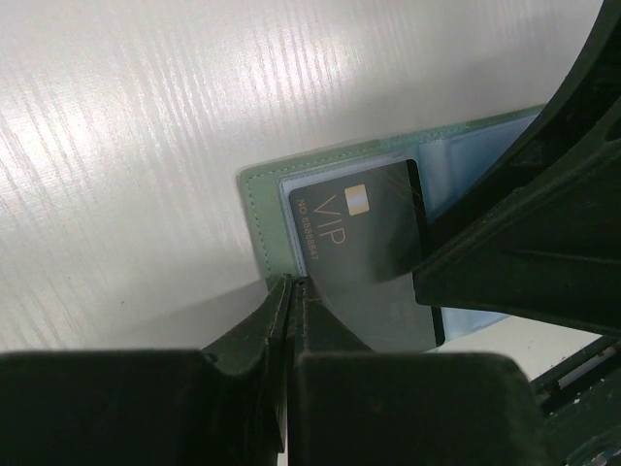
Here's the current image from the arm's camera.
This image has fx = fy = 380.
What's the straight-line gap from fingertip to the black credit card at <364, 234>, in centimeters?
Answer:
4 centimeters
